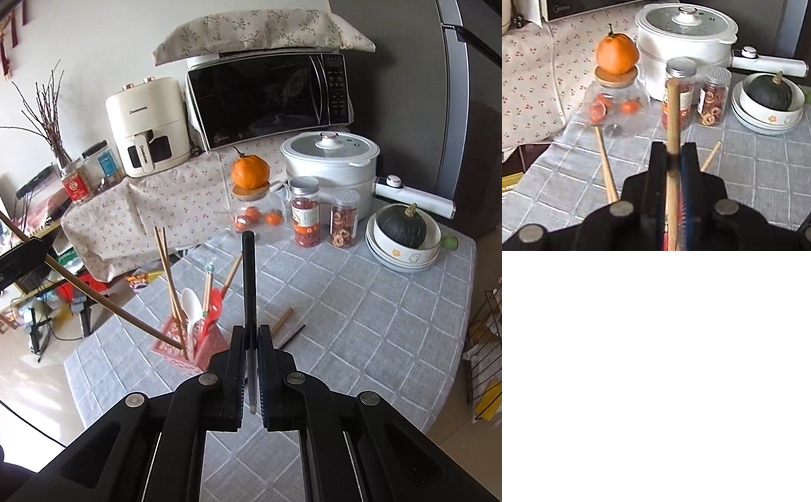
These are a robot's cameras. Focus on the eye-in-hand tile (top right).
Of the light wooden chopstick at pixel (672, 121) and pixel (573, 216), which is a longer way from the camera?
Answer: pixel (573, 216)
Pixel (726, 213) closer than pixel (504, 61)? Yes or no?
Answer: Yes.
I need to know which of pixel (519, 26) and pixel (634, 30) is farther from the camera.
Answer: pixel (634, 30)
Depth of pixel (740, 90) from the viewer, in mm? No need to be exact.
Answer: 639
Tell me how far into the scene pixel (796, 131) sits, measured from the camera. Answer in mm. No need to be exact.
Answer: 615
